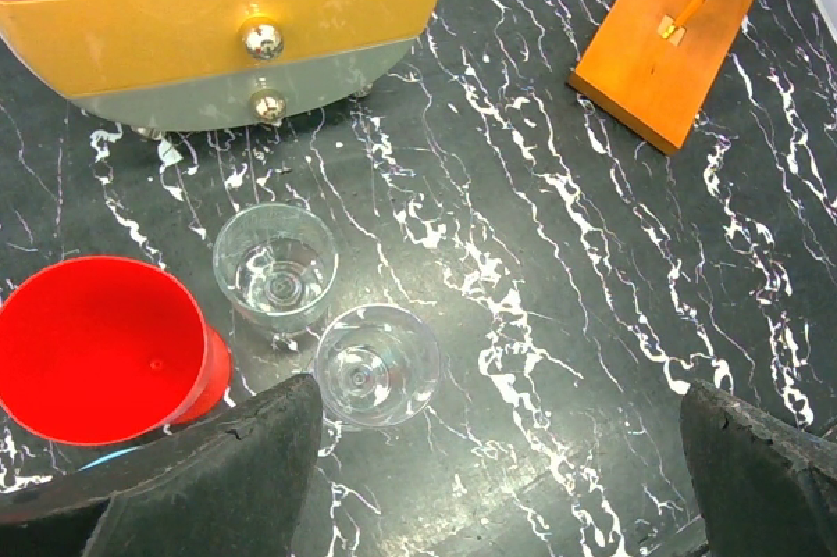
How deep is the red cup relative to the fingertips, in the gripper's pointing direction (inches)? Just the number.
Answer: 4.5
How big is the sideways gap from the hand to the red cup, and which way (inches)? Just the number. Count right as positive.
Answer: -8.6
